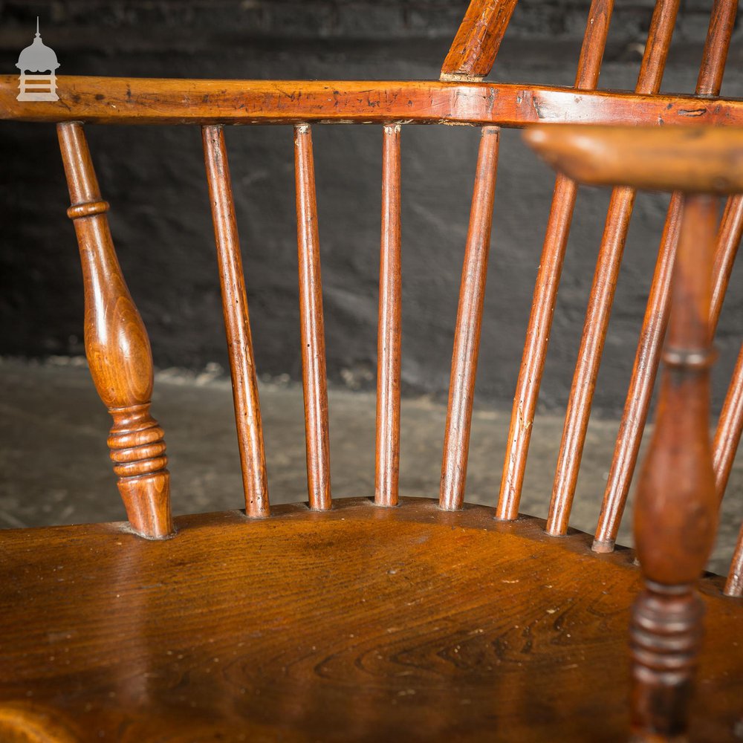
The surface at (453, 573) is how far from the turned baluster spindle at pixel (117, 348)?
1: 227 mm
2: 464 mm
1
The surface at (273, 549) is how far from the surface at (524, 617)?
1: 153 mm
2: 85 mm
1
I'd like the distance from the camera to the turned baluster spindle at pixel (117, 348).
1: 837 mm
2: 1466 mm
1
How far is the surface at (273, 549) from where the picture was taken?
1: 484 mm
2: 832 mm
2
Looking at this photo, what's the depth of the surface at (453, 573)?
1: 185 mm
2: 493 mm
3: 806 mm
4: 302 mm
3
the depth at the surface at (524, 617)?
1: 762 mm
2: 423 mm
1
